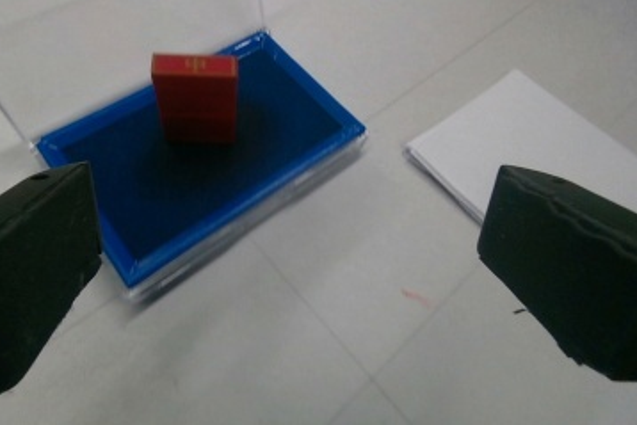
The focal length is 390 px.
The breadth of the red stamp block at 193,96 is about 0.032 metres.
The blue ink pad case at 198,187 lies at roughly 0.170 metres from the camera.
